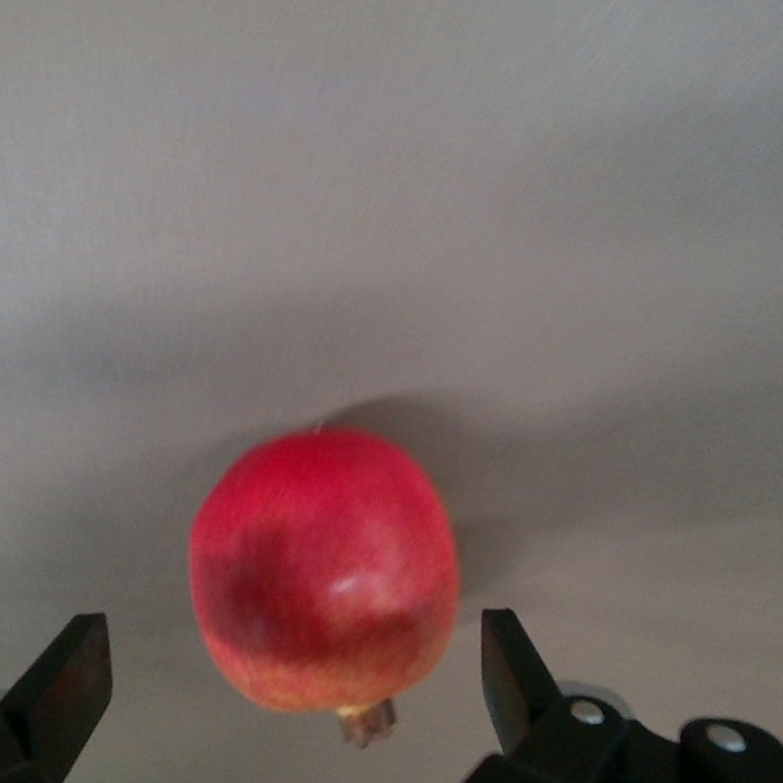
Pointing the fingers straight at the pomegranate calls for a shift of 7 millimetres to the right and 17 millimetres up.
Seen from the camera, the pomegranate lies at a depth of 160 millimetres.
